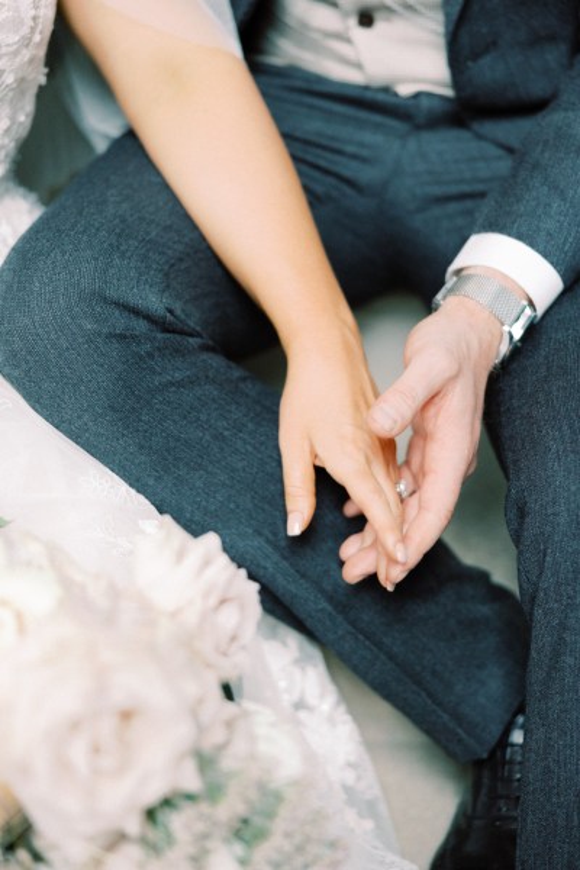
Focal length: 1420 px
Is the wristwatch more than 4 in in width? No
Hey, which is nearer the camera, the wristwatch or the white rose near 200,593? The white rose
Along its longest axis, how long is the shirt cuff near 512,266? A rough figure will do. 3 in
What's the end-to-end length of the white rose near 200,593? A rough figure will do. 3 in
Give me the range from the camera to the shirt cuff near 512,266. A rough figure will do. 39 in
